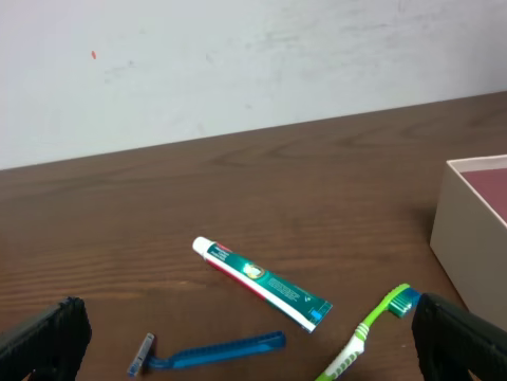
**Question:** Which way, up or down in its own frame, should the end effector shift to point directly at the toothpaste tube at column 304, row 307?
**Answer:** down

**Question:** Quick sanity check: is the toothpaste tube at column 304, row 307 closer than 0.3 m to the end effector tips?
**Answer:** yep

